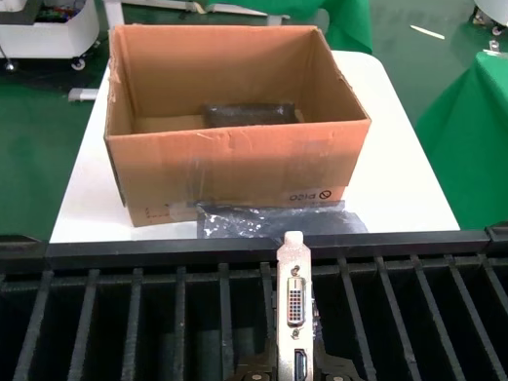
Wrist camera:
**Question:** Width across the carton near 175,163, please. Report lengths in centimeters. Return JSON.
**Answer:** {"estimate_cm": 30.8}

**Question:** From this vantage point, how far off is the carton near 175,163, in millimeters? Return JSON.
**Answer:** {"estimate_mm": 454}

